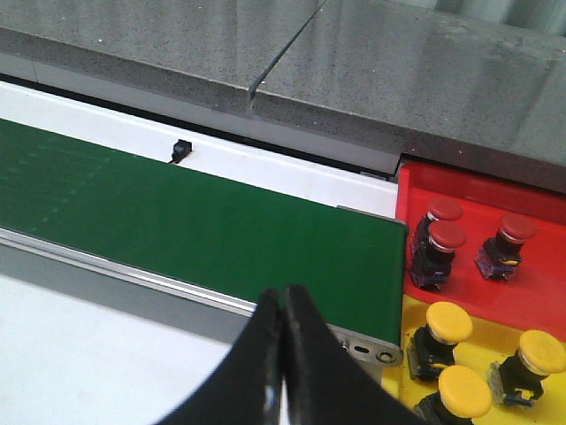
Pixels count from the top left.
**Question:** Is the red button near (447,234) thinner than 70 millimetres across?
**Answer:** yes

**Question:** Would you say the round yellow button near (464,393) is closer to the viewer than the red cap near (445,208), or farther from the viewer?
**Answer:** closer

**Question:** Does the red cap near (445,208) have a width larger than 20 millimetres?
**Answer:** yes

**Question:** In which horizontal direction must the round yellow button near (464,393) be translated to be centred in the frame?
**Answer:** left

